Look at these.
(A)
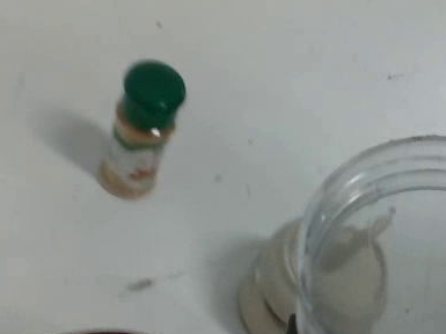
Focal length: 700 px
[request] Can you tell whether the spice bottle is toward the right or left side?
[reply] left
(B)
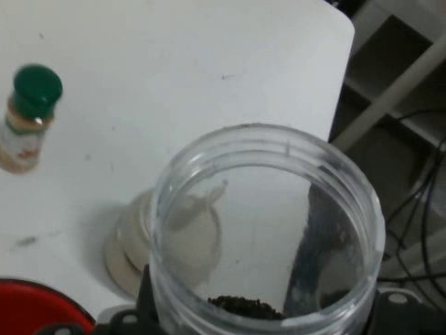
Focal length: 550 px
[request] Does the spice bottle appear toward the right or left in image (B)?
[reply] left
